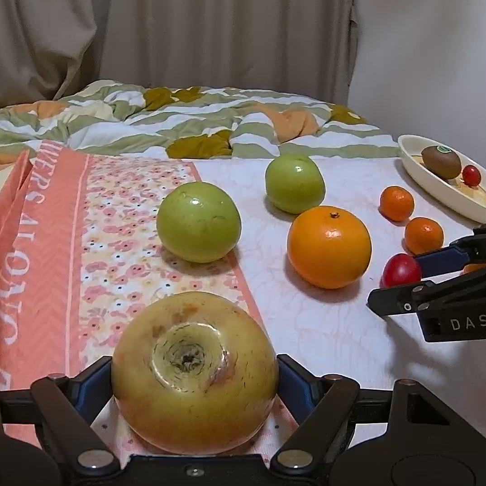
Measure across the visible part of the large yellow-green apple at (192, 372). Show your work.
Actual span: about 6.3 cm
Edge pixels: (111, 372), (277, 372)
Apparent span = 277 - 111 = 166 px
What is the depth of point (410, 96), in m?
0.91
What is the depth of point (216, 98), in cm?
102.5
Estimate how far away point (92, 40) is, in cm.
93.5
